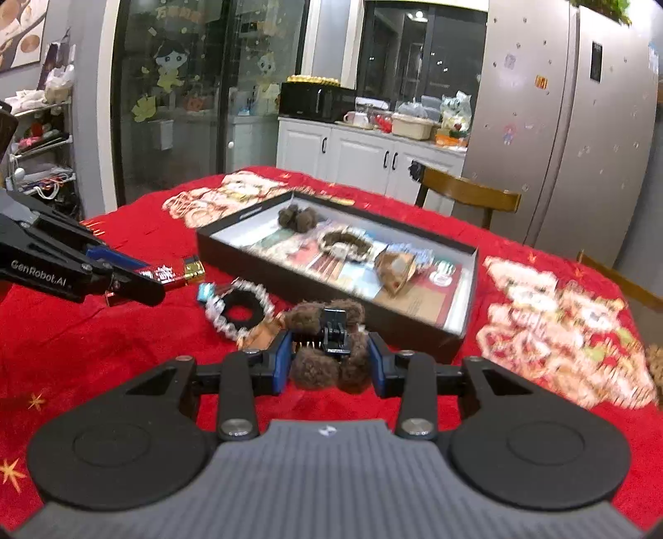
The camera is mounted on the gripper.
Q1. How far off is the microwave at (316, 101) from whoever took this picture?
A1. Close to 1879 mm.

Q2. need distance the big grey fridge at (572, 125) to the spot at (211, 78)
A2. Close to 1992 mm.

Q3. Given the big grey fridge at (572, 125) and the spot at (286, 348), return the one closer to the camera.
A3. Looks like the spot at (286, 348).

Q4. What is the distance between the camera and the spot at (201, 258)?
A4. That's 369 mm.

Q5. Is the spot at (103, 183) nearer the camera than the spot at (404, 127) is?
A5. yep

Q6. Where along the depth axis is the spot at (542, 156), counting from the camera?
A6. It's about 1067 mm away.

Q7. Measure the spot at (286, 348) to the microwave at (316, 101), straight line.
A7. About 2090 mm, straight-line.

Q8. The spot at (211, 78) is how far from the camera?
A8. Estimated at 1591 mm.

